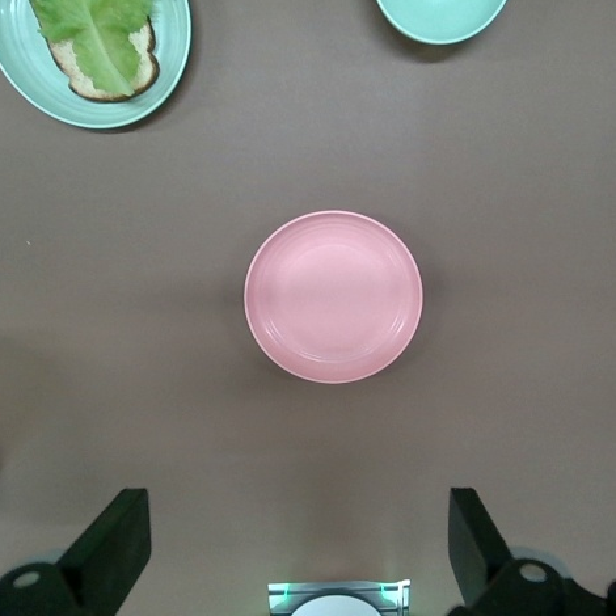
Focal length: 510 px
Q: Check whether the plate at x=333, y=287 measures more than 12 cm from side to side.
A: Yes.
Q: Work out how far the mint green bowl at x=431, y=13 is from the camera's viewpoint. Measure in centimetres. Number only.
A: 49.8
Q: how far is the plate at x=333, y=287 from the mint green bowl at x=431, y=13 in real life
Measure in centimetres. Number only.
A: 29.7
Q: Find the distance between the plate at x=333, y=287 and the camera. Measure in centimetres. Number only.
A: 58.4
